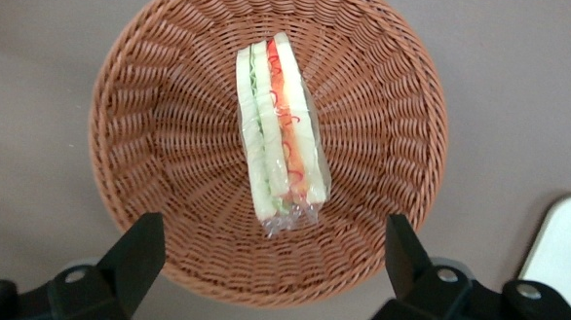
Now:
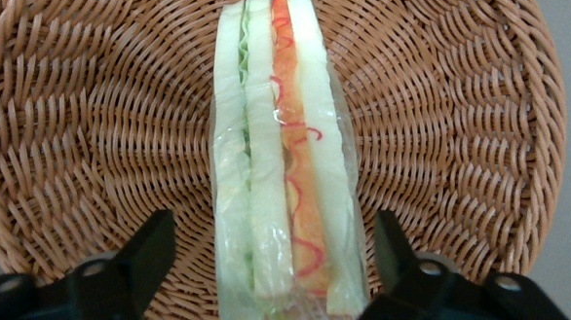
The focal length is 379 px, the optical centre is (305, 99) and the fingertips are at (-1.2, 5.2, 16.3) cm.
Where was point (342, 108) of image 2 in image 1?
[311, 105]
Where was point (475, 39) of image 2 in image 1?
[391, 59]
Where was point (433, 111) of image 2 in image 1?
[374, 105]
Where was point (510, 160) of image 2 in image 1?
[418, 131]
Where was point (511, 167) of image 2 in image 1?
[420, 135]
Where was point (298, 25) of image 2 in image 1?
[283, 60]
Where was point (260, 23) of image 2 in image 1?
[261, 60]
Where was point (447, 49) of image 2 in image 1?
[378, 65]
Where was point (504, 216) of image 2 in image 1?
[419, 166]
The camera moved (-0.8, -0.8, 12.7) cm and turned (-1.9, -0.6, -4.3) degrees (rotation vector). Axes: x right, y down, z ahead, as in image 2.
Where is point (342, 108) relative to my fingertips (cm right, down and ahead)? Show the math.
Match in image 1: (311, 105)
Lens distortion: small
Without the rotation = (311, 105) rotated by (1.9, 0.6, 4.3) degrees = (315, 93)
Disparity in x = 315 - 342 = -27 px
Pixels from centre = 315 - 305 = 10 px
Depth = (focal length × move right - pixels from centre × move ahead) / disparity = (379 × (-0.8) - 10 × 12.7) / (-27) = (-303.2 - 127) / (-27) = -430.2 / (-27) = 15.9 cm
Right of the camera = (x - centre x) × depth / focal length = (342 - 305) × 15.9 / 379 = 1.6 cm
Down from the camera = (y - centre y) × depth / focal length = (108 - 99) × 15.9 / 379 = 0.4 cm
Offset = (right, down, depth) - fingertips = (1.6, 0.4, 15.9) - (-1.2, 5.2, 16.3) = (2.8, -4.8, -0.4) cm
Is that point where the fingertips would close? no
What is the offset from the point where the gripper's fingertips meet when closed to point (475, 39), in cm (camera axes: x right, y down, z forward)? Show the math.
Match in image 1: (391, 59)
Lens distortion: small
Without the rotation = (391, 59) rotated by (1.9, 0.6, 4.3) degrees = (399, 53)
Disparity in x = 399 - 475 = -76 px
Pixels from centre = 399 - 305 = 94 px
Depth = (focal length × move right - pixels from centre × move ahead) / disparity = (379 × (-0.8) - 94 × 12.7) / (-76) = (-303.2 - 1193.8) / (-76) = -1497 / (-76) = 19.7 cm
Right of the camera = (x - centre x) × depth / focal length = (475 - 305) × 19.7 / 379 = 8.8 cm
Down from the camera = (y - centre y) × depth / focal length = (39 - 99) × 19.7 / 379 = -3.1 cm
Offset = (right, down, depth) - fingertips = (8.8, -3.1, 19.7) - (-1.2, 5.2, 16.3) = (10.0, -8.3, 3.4) cm
Is that point where the fingertips would close? no
